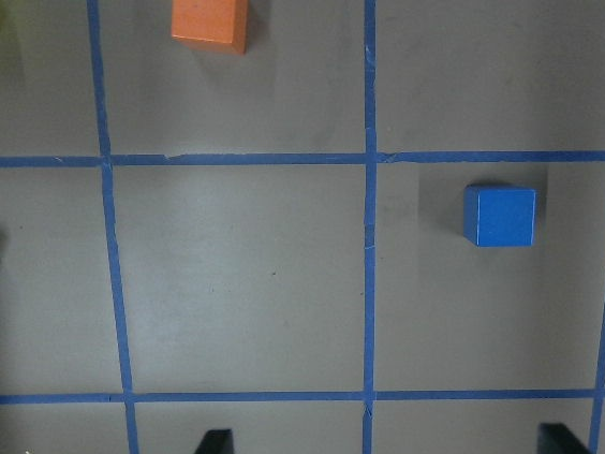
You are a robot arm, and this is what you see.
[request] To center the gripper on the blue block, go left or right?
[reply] right
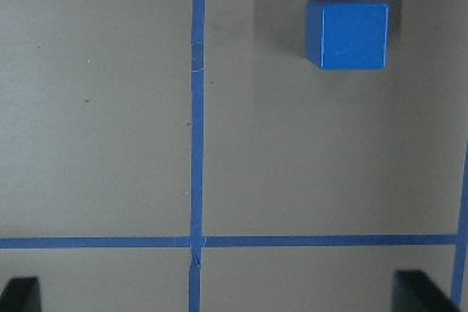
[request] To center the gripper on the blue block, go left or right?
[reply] right
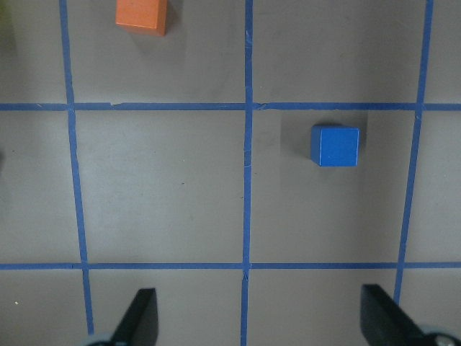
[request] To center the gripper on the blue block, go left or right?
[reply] right
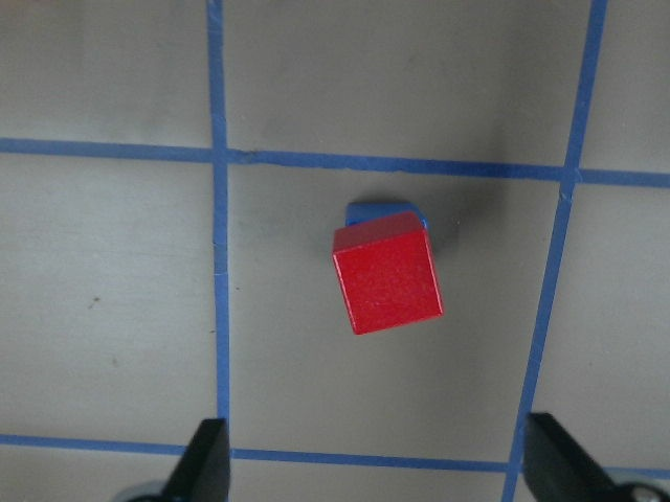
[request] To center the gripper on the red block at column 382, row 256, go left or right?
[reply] right
